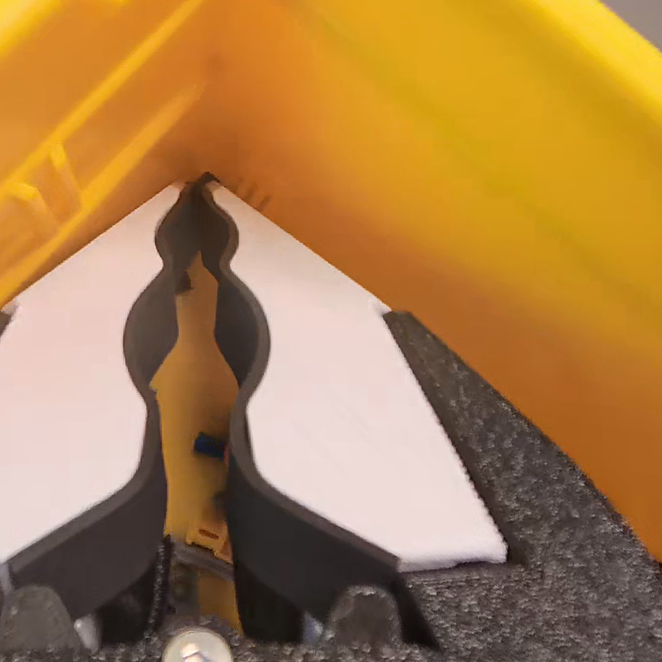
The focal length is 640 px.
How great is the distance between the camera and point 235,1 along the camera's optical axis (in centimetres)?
9.6

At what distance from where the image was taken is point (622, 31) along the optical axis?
0.244 ft

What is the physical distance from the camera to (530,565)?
71 mm

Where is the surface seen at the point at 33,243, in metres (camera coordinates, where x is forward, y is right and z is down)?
(0.096, -0.049, -0.014)

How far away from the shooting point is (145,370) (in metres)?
0.092

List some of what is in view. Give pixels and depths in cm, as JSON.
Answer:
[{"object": "yellow bin", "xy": [476, 64], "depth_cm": 8.3}]

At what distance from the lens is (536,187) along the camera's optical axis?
0.096 metres

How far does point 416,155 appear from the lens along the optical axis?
0.342 feet

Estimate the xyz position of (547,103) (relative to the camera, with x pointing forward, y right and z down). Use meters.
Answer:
(0.083, 0.025, -0.029)

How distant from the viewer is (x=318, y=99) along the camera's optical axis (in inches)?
4.17

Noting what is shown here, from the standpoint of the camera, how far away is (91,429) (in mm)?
75
